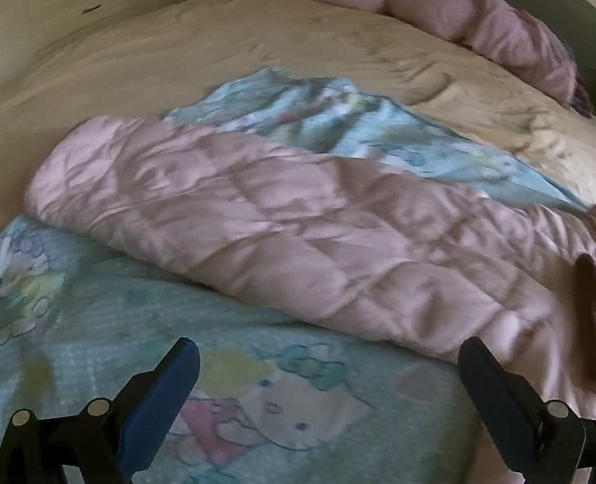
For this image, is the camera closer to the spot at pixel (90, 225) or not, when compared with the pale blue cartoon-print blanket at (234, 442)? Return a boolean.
False
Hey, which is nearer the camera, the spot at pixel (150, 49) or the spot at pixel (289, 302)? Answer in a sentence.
Measured from the camera, the closer of the spot at pixel (150, 49) and the spot at pixel (289, 302) is the spot at pixel (289, 302).
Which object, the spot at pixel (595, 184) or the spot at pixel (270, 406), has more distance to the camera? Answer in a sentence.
Given the spot at pixel (595, 184) and the spot at pixel (270, 406), the farther one from the lens is the spot at pixel (595, 184).
